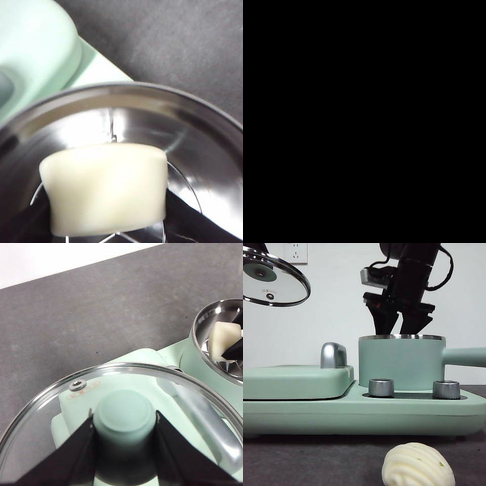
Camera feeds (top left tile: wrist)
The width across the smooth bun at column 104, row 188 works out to 3.5 cm.
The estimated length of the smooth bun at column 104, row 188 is 5.1 cm.
